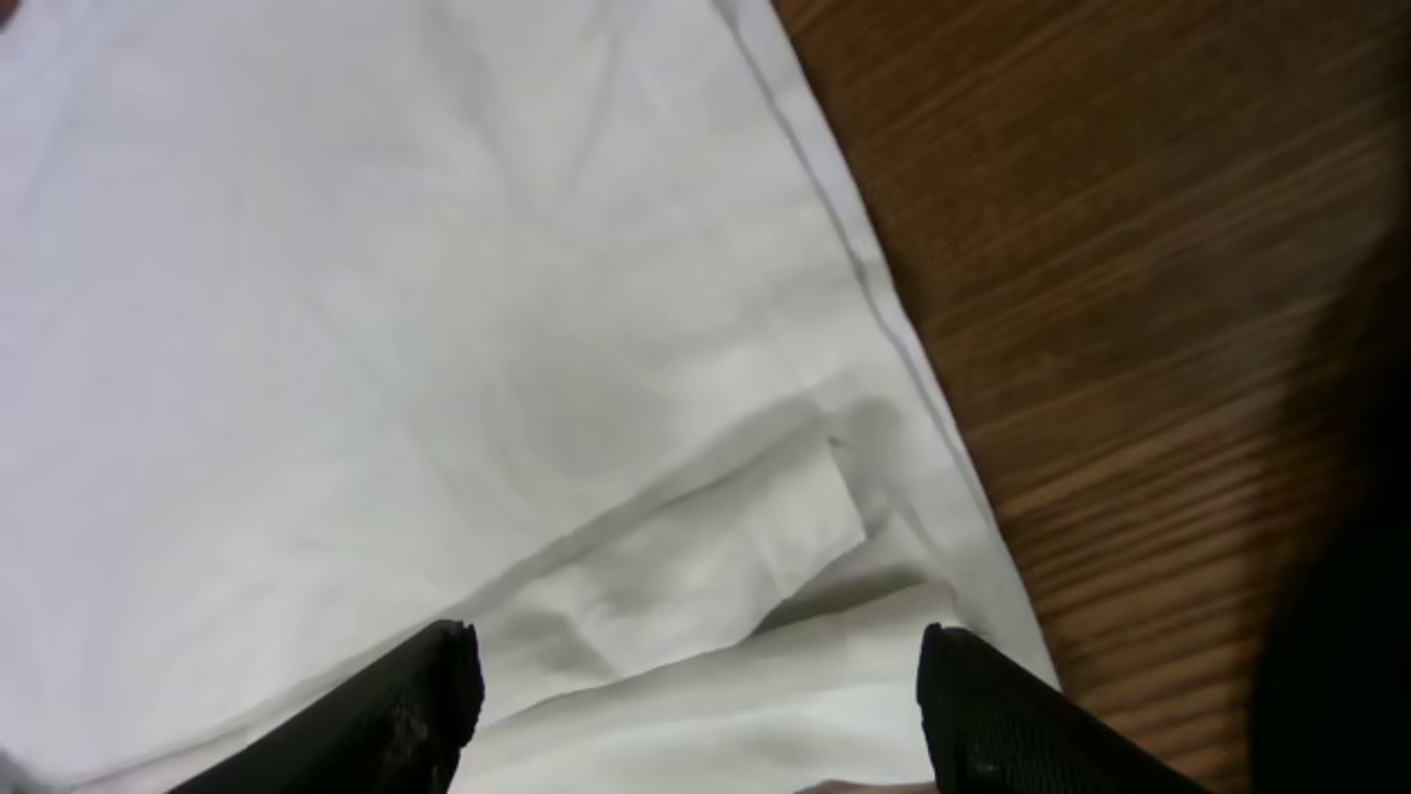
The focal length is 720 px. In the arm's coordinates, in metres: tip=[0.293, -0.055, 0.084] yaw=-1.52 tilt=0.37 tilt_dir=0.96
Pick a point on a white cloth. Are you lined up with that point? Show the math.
White cloth: at (448, 287)
Going straight down, the gripper lands at: (803, 471)
Gap right in the image ≈ -0.106 m
Gap up in the image ≈ 0.041 m
Image right, in the arm's axes = (cos(yaw), sin(yaw)) = (cos(-1.52), sin(-1.52)) = (0.051, -0.999)
Image up, in the arm's axes = (-sin(yaw), cos(yaw)) = (0.999, 0.051)
Move = gap right × image right + gap up × image up = -0.106 × (0.051, -0.999) + 0.041 × (0.999, 0.051) = (0.036, 0.108) m
New position = tip + move = (0.293, -0.055) + (0.036, 0.108) = (0.329, 0.053) m
Length of the move = √(0.036² + 0.108²) = 0.114 m
Lined up (within 0.02 m)? 0.114 ≥ 0.02, so no
